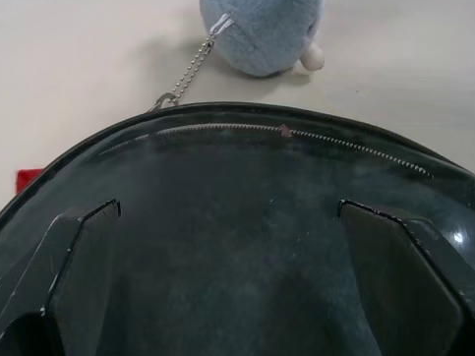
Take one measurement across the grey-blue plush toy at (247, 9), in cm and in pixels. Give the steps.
True size ≈ 6.0 cm
Endpoints: (200, 9), (323, 9)
Size in the image = 323 − 200 = 123 px
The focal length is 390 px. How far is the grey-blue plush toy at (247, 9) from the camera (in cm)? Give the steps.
Distance = focal length × true size ÷ size in the image = 390 × 6.0 ÷ 123 = 19.0 cm
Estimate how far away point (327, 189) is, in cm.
14.4
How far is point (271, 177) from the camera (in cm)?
14.8
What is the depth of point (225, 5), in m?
0.185
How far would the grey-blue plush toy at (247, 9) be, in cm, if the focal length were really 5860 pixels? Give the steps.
Distance = focal length × true size ÷ size in the image = 5860 × 6.0 ÷ 123 = 285.9 cm
